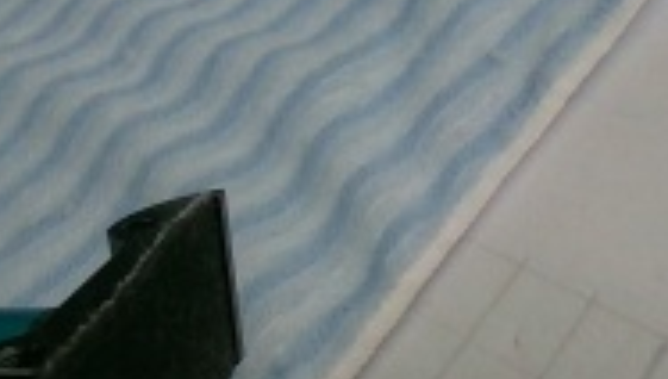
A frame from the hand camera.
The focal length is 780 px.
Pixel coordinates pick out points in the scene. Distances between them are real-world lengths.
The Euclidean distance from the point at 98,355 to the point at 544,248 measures 13.6 centimetres.
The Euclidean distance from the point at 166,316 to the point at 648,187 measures 14.7 centimetres.
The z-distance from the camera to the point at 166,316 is 8.7 centimetres.
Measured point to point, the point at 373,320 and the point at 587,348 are 5.1 centimetres apart.
